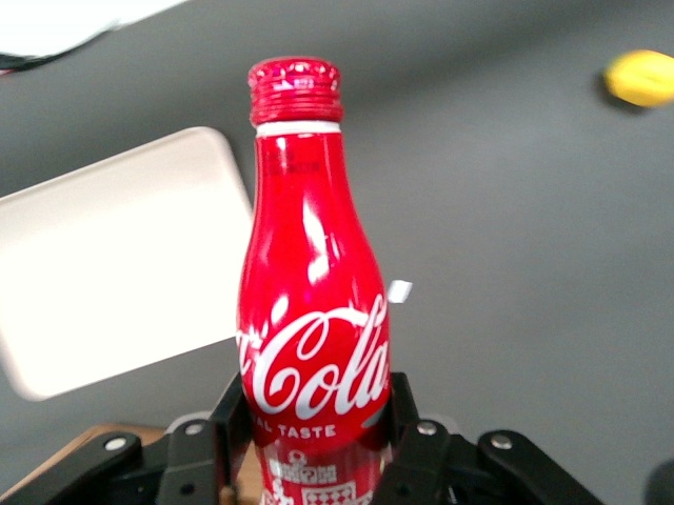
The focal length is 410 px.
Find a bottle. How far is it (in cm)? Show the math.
Location: (312, 320)
Opposite edges: (240, 283), (381, 280)
Span in the image = √((381 - 240)² + (283 - 280)²) = 141 px
Real span ≈ 4.0 cm
Distance from the camera = focal length · real span / span in the image = 410 · 4.0 / 141 = 11.6 cm
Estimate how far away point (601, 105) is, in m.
0.491
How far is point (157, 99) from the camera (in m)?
0.511
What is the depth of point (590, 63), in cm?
48.8
